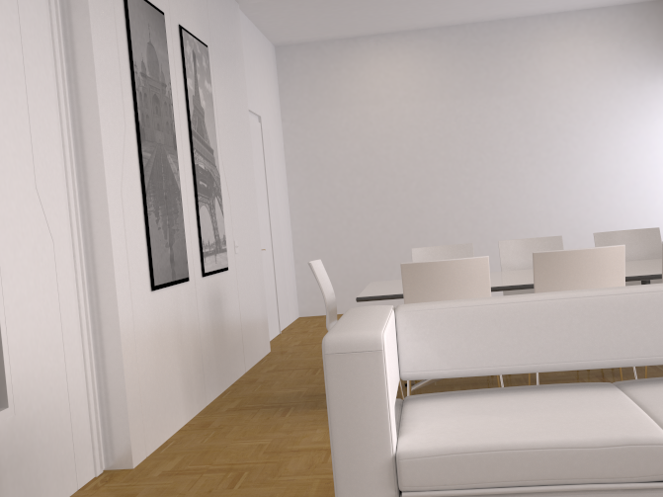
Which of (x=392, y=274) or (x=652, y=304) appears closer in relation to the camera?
(x=652, y=304)

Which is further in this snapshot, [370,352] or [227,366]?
[227,366]

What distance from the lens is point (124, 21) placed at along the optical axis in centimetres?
496

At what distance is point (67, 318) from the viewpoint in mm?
4240

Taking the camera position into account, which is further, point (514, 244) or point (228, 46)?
point (228, 46)

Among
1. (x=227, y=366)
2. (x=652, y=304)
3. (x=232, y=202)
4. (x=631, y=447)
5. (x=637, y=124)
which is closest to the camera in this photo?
(x=631, y=447)

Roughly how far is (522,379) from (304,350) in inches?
109

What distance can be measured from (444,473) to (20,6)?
9.59ft

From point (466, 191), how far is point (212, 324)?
5.51m

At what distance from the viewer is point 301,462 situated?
14.3 ft

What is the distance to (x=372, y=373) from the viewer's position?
2.50 metres

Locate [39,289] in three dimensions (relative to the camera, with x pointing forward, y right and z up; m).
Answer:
(3.96, -1.34, -0.19)

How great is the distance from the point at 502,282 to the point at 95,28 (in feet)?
9.15

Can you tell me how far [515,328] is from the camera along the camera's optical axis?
10.1ft

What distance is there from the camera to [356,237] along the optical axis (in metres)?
11.2

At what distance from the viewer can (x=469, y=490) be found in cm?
248

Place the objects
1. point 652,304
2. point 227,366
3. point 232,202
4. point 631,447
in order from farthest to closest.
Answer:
point 232,202
point 227,366
point 652,304
point 631,447

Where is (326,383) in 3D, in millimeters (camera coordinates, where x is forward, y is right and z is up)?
(2529, -15, -391)

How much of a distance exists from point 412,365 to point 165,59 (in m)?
3.33

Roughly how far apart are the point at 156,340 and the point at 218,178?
209 centimetres

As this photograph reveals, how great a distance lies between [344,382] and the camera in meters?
2.51

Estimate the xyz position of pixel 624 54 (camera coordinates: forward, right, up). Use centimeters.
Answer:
(1079, 356, 235)

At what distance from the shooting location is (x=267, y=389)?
21.0ft
